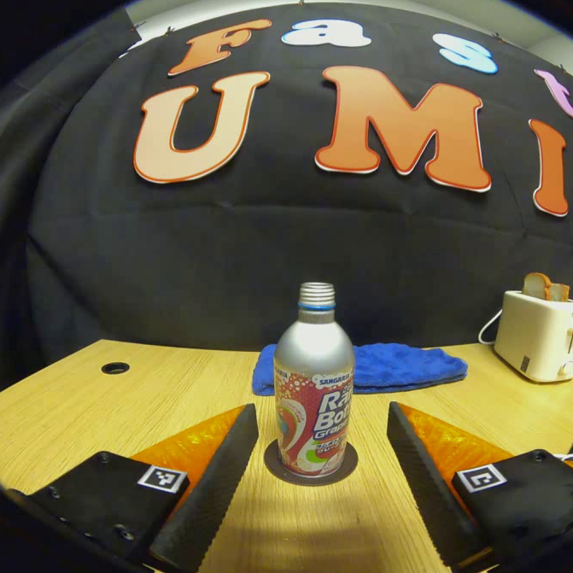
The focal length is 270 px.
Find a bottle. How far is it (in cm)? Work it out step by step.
Pixel: (314, 352)
Opposite edges: (274, 380), (353, 380)
Size in the image = 353 - 274 = 79 px
Real size: about 5.3 cm
Depth = focal length * real size / size in the image = 270 * 5.3 / 79 = 18.1 cm
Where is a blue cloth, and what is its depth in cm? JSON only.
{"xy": [398, 367], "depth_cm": 39.5}
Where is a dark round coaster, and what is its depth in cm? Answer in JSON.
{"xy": [280, 471], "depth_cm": 19.4}
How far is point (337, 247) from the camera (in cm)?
47.4
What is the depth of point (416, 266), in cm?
49.4
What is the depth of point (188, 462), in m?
0.08
